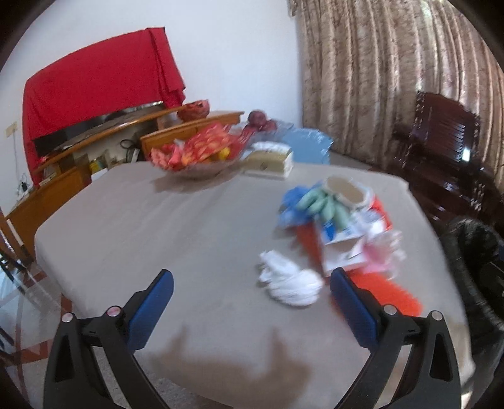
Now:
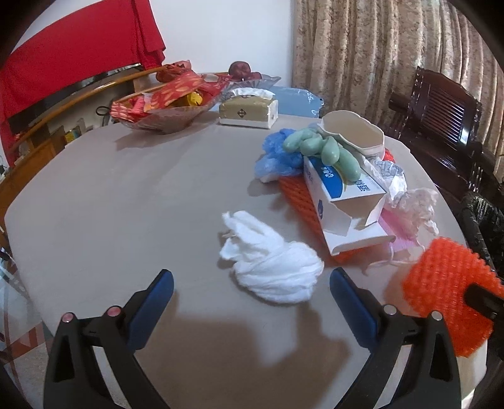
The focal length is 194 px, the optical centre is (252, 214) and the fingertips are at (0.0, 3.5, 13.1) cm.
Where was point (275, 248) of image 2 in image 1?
[294, 273]
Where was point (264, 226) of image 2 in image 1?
[287, 260]
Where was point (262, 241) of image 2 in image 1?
[286, 269]
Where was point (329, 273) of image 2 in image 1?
[329, 288]
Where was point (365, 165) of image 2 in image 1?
[352, 217]
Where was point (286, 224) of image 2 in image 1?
[300, 258]
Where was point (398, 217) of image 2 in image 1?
[374, 250]
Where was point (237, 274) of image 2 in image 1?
[270, 290]
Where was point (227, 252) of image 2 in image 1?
[264, 277]
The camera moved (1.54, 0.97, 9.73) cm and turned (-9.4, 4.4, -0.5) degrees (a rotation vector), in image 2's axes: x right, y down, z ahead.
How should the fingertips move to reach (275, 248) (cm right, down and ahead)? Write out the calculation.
Same point in image 1: (294, 273)
Lens distortion: small
With the camera's turn undone = (294, 273) rotated by (9.4, -4.4, 0.5) degrees = (277, 239)
Disparity in y = 239 - 248 = -9 px, too small to triangulate
Depth by eye: about 13.2 cm
Right of the camera = (x - centre x) * depth / focal length = (275 - 252) * 13.2 / 194 = 1.6 cm
Down from the camera = (y - centre y) * depth / focal length = (248 - 214) * 13.2 / 194 = 2.3 cm
From the fingertips = (right, down, depth) - fingertips = (1.6, 2.3, 13.2) - (0.0, 3.5, 13.1) = (1.6, -1.2, 0.1) cm
Between the fingers? maybe
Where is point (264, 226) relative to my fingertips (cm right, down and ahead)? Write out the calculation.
Same point in image 1: (287, 260)
Lens distortion: small
With the camera's turn undone = (287, 260) rotated by (9.4, -4.4, 0.5) degrees = (271, 227)
Disparity in x = 271 - 264 = 7 px, too small to triangulate
Depth by eye: about 14.6 cm
Right of the camera = (x - centre x) * depth / focal length = (264 - 252) * 14.6 / 194 = 0.9 cm
Down from the camera = (y - centre y) * depth / focal length = (226 - 214) * 14.6 / 194 = 0.9 cm
From the fingertips = (right, down, depth) - fingertips = (0.9, 0.9, 14.6) - (0.0, 3.5, 13.1) = (0.9, -2.6, 1.5) cm
Between the fingers? no
